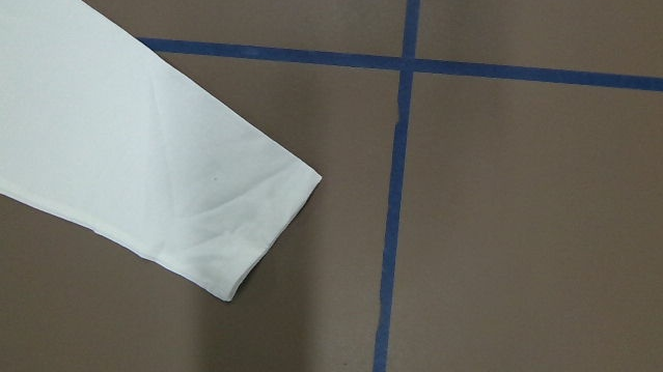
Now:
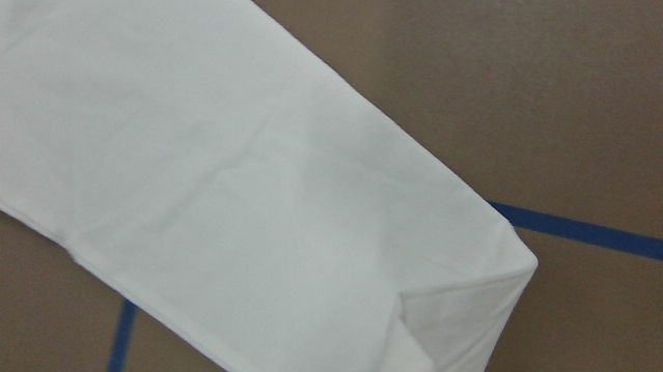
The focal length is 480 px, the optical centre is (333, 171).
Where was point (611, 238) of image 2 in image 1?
[217, 51]
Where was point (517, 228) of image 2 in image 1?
[160, 53]
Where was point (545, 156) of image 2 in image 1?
[173, 4]
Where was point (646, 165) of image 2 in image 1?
[233, 1]
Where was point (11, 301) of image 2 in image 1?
out of view
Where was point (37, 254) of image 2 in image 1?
out of view
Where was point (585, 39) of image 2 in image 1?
out of view
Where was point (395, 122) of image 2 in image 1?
out of view
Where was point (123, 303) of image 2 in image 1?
out of view
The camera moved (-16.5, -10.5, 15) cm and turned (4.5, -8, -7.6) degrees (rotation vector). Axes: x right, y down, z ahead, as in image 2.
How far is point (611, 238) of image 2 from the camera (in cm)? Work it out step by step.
Same point in image 1: (217, 51)
Lens distortion: small
Corrected for the turn = (217, 51) rotated by (-4.5, 8, 7.6) degrees = (301, 83)
Parallax in x = 301 − 611 = -310 px
Pixels from centre = 301 − 333 = -32 px
Depth = (focal length × move right − pixels from centre × move ahead) / parallax = (480 × (-16.5) − (-32) × 15) / (-310) = (-7920 − (-480)) / (-310) = -7440 / (-310) = 24.0 cm
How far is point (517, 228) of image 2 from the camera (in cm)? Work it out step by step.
Same point in image 1: (160, 53)
Lens distortion: small
Corrected for the turn = (160, 53) rotated by (-4.5, 8, 7.6) degrees = (248, 80)
Parallax in x = 248 − 517 = -269 px
Pixels from centre = 248 − 333 = -85 px
Depth = (focal length × move right − pixels from centre × move ahead) / parallax = (480 × (-16.5) − (-85) × 15) / (-269) = (-7920 − (-1275)) / (-269) = -6645 / (-269) = 24.7 cm
